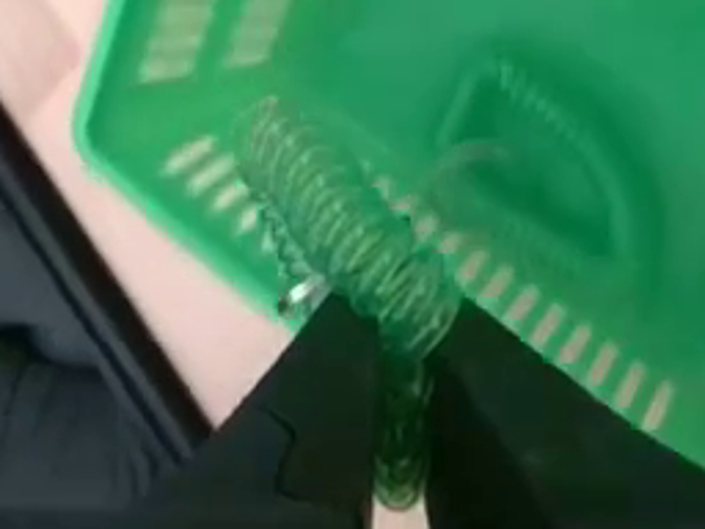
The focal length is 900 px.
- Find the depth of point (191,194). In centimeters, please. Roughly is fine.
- Approximately 19 cm
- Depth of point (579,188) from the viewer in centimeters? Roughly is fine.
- Approximately 19 cm
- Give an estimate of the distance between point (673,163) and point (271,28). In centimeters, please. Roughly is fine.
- Approximately 9 cm
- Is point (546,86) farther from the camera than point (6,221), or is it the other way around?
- Point (6,221)
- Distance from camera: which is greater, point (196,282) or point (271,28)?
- Point (196,282)
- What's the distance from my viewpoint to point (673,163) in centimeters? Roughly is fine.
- Approximately 18 cm
